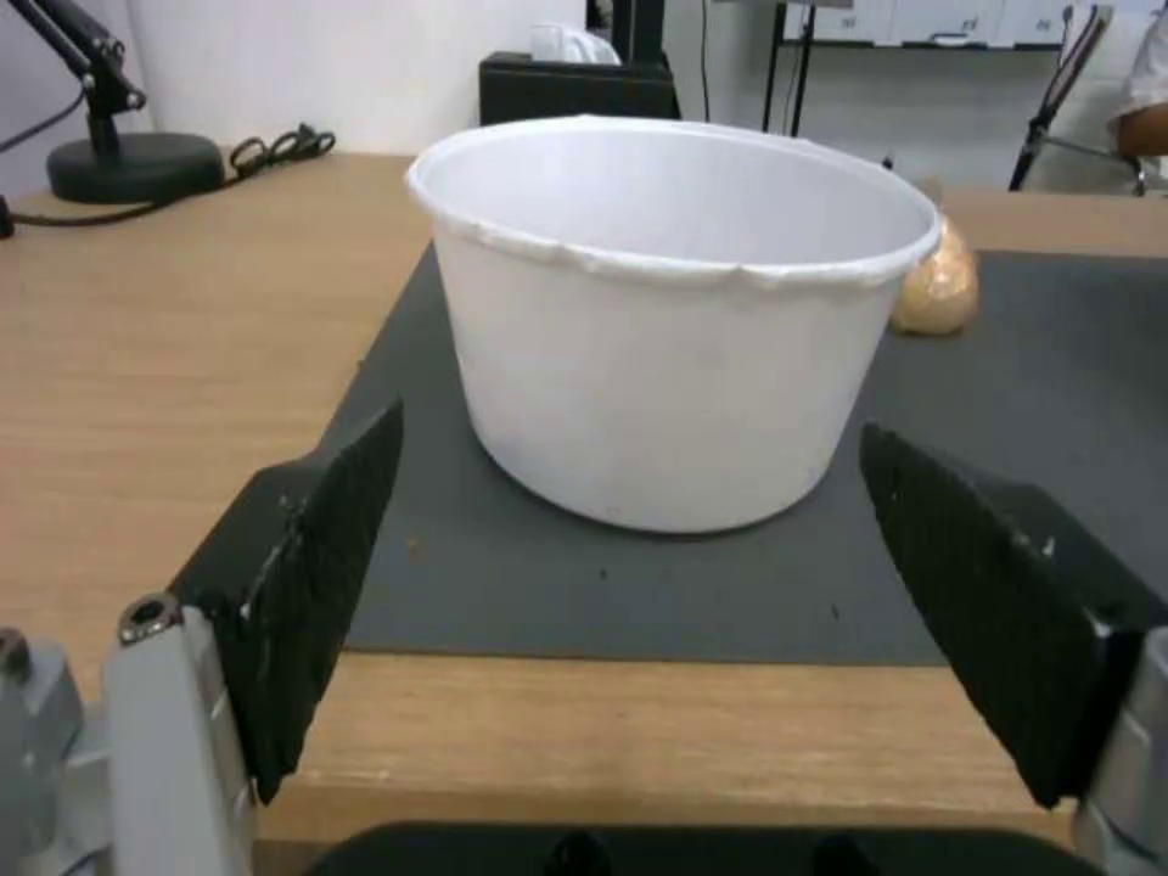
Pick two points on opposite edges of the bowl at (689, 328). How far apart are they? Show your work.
True size ≈ 17.3 cm
Opposite edges: (445, 300), (875, 350)
Size in the image = √((875 − 445)² + (350 − 300)²) = 433 px
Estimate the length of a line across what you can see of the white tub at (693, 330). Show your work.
True size ≈ 17.5 cm
Opposite edges: (441, 285), (871, 362)
Size in the image = √((871 − 441)² + (362 − 285)²) = 437 px
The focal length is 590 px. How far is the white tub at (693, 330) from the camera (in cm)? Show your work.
Distance = focal length × true size ÷ size in the image = 590 × 17.5 ÷ 437 = 23.6 cm
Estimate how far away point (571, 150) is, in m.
0.363
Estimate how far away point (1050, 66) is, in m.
2.739
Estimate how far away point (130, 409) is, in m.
0.304
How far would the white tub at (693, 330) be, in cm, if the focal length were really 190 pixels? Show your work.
Distance = focal length × true size ÷ size in the image = 190 × 17.5 ÷ 437 = 7.6 cm
